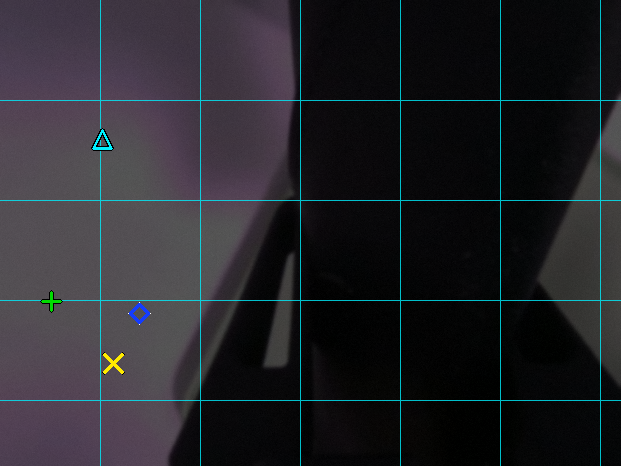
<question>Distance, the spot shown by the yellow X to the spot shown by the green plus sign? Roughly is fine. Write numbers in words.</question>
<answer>Five centimetres.</answer>
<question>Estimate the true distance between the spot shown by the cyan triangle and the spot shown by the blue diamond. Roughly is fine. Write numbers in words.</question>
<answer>Nine centimetres.</answer>
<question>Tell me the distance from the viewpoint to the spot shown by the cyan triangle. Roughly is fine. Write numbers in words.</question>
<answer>Twenty-six centimetres.</answer>
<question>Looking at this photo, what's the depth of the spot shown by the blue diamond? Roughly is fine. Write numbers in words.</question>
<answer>Twenty-seven centimetres.</answer>
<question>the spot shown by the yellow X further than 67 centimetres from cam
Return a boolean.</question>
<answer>False</answer>
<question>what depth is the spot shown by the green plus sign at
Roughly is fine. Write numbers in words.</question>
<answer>Twenty-six centimetres.</answer>
